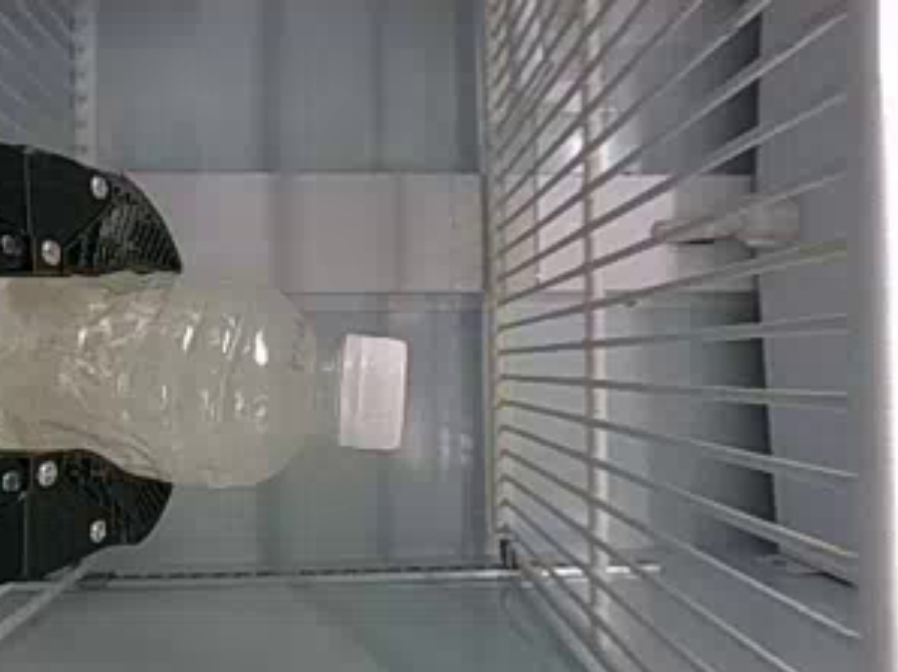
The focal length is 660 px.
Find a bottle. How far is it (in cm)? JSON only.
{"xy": [170, 372], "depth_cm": 14.9}
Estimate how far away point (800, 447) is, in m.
0.431
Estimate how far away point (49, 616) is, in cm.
36.1
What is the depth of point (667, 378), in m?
0.480
